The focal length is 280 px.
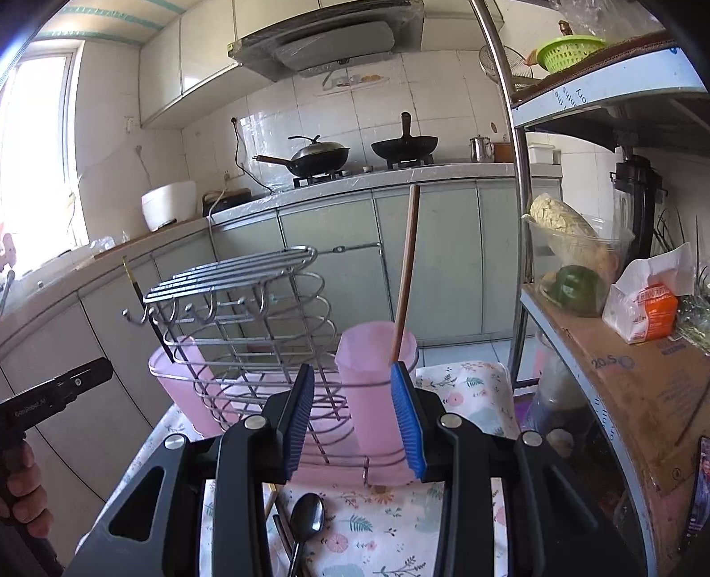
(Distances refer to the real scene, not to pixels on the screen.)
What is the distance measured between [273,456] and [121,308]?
93.0 centimetres

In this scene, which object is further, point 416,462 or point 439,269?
point 439,269

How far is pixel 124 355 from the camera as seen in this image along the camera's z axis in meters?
0.630

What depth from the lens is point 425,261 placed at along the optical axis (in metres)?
1.027

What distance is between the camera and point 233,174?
1547 millimetres

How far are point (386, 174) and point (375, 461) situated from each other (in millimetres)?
904

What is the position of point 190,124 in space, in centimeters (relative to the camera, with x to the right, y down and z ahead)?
(-115.7, -117.9, 143.6)

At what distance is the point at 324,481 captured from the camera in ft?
0.728

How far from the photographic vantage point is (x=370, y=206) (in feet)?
3.226

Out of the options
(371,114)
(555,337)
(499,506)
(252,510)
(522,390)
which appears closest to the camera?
(252,510)

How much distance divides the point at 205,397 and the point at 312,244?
2.916 ft

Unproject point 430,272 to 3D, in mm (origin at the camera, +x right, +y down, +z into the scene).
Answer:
(294, -65, 1042)

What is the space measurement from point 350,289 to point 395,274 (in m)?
0.198

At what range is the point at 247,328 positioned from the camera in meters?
1.306

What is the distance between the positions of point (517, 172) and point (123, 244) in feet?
3.758

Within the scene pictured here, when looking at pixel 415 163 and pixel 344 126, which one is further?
pixel 344 126

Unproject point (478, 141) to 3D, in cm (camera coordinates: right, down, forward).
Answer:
(56.8, -68.8, 105.4)

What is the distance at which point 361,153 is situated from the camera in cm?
140.2

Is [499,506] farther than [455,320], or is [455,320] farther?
[455,320]

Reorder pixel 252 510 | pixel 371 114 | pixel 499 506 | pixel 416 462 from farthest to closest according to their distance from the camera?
pixel 371 114 > pixel 499 506 > pixel 416 462 > pixel 252 510

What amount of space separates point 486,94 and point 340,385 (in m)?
1.667

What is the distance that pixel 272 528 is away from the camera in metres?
0.189

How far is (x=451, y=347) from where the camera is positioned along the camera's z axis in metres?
1.163
